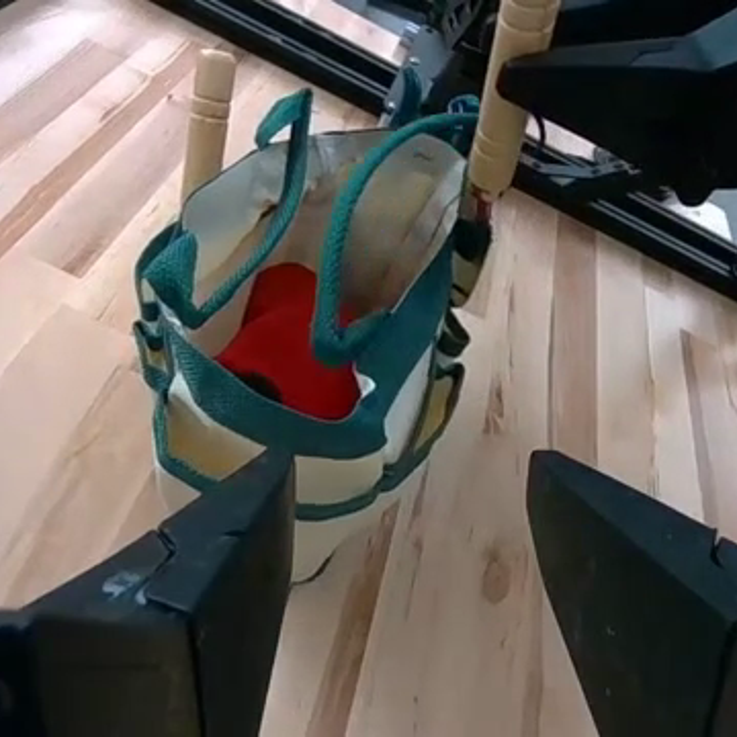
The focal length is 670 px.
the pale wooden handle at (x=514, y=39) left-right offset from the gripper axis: Right 39 millimeters
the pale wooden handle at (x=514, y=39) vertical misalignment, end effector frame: Up 82 millimeters
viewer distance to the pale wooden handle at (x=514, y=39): 201 millimeters
